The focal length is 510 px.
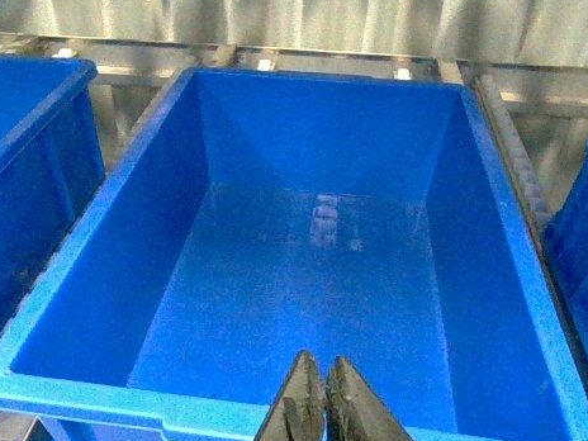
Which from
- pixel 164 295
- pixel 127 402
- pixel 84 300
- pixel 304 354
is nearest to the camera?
pixel 304 354

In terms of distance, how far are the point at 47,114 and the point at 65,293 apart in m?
0.266

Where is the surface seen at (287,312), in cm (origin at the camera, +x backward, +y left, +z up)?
(-55.3, 0.8, -10.2)

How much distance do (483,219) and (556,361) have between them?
19.4 centimetres

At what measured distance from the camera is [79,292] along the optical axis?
366 mm

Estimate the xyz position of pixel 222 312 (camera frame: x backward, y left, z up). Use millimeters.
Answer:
(-547, 79, -101)

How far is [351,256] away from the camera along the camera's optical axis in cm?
63.4

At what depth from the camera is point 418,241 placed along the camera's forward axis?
0.655 meters

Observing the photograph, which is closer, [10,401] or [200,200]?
[10,401]

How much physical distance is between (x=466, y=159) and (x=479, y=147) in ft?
0.096

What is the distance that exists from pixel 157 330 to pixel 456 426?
1.002 feet

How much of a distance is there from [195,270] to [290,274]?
11.3 cm

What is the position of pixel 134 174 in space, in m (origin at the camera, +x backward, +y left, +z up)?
(-0.478, 0.151, 0.043)

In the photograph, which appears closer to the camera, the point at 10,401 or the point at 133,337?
the point at 10,401

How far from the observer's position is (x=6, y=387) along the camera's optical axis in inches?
10.69

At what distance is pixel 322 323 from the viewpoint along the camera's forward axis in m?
0.541

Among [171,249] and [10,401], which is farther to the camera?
[171,249]

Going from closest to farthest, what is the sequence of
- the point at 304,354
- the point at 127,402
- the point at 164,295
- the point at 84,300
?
the point at 304,354
the point at 127,402
the point at 84,300
the point at 164,295

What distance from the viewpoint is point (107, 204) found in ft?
1.360

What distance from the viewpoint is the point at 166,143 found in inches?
22.29

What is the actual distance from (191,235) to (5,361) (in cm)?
37.1

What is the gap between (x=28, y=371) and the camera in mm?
302

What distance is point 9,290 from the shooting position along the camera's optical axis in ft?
1.633
